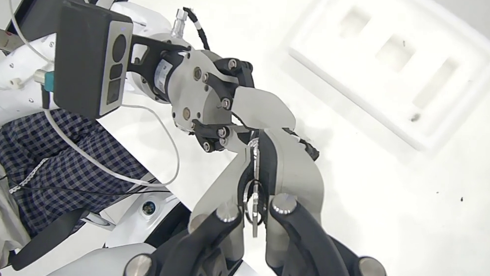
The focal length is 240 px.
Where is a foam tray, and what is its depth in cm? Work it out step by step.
Pixel: (395, 58)
Opposite edges: (357, 105), (434, 2)
Apparent size = √((434 − 357)² + (105 − 2)²) = 129 px
True size ≈ 22.2 cm
Distance = focal length × true size ÷ apparent size = 240 × 22.2 ÷ 129 = 41.3 cm
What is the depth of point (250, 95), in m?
0.191
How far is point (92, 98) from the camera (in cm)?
16.0
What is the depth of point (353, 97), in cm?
43.0
